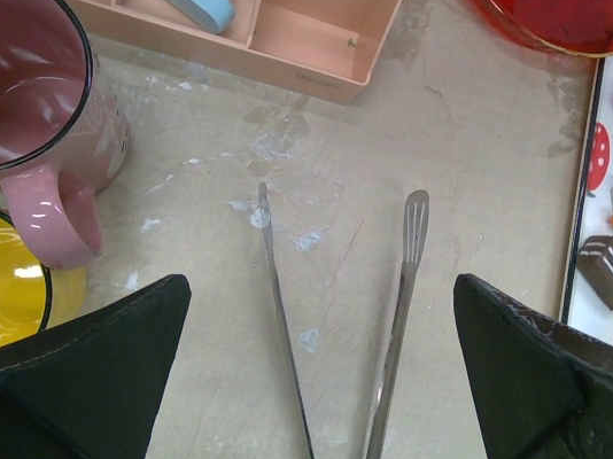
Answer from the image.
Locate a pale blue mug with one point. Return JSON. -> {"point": null}
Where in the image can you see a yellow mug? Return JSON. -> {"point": [6, 286]}
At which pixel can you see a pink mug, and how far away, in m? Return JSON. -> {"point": [29, 137], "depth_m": 0.269}
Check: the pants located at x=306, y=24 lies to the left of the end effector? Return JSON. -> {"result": null}
